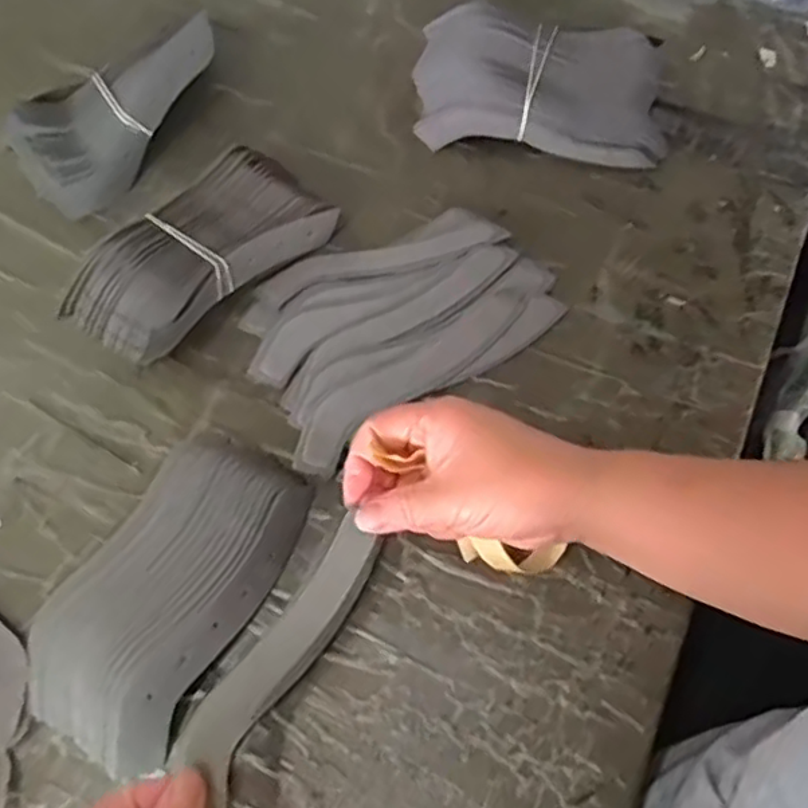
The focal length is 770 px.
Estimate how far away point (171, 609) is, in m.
0.40
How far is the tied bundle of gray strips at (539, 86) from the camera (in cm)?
56.5
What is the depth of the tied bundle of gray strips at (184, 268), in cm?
51.5
